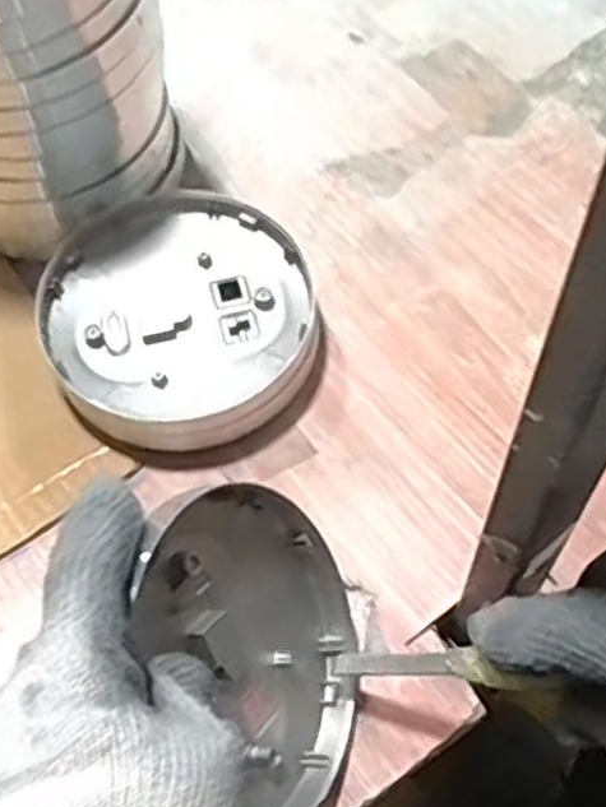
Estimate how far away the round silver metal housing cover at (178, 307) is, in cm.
48.7
